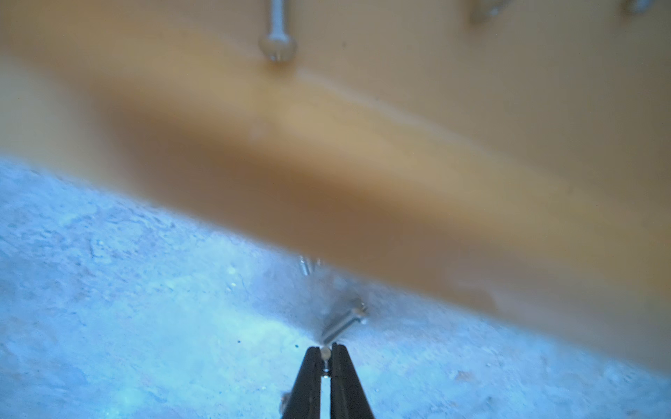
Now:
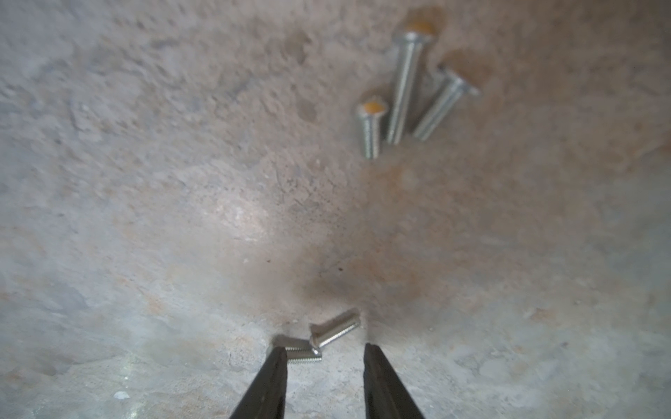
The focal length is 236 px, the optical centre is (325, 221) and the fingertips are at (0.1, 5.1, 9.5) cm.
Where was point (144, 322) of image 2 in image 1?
[135, 393]
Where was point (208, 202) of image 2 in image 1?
[190, 301]
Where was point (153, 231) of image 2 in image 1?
[147, 322]
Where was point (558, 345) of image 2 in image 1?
[484, 399]
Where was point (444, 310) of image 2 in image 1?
[384, 375]
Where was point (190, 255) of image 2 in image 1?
[175, 339]
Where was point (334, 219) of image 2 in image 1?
[288, 310]
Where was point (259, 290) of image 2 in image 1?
[232, 364]
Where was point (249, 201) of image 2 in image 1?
[222, 300]
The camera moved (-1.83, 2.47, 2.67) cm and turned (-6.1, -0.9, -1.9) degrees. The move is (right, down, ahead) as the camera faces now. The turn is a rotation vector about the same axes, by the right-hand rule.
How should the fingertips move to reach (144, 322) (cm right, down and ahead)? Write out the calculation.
In image 1: (135, 393)
Lens distortion: small, but non-square pixels can throw off triangulation
Depth by eye ≈ 10.2 cm
Right of the camera ≈ -7.9 cm
Down from the camera ≈ 4.1 cm
From the fingertips = (right, down, depth) − fingertips = (-7.9, 4.1, 10.2) − (0.1, 5.1, 9.5) = (-8.0, -1.0, 0.7) cm
Would the fingertips close on that exact spot? no
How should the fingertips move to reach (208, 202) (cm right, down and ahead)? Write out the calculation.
In image 1: (190, 301)
Lens distortion: small, but non-square pixels can throw off triangulation
Depth by eye ≈ 7.7 cm
Right of the camera = (x − centre x) × depth / focal length = (208 − 325) × 7.7 / 236 = -3.8 cm
Down from the camera = (y − centre y) × depth / focal length = (202 − 221) × 7.7 / 236 = -0.6 cm
From the fingertips = (right, down, depth) − fingertips = (-3.8, -0.6, 7.7) − (0.1, 5.1, 9.5) = (-3.9, -5.7, -1.8) cm
Would the fingertips close on that exact spot? no
